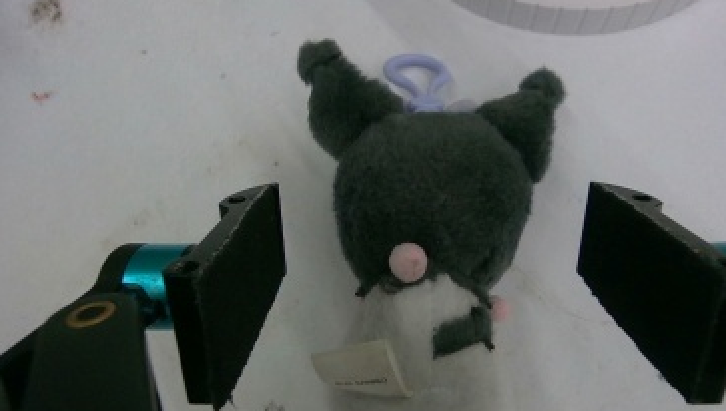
the small plush toy @ x=427, y=194 depth value	11.3 cm
the point at x=429, y=340 distance from the small plush toy @ x=427, y=194	3.6 cm
depth reading for the point at x=487, y=30	18.8 cm
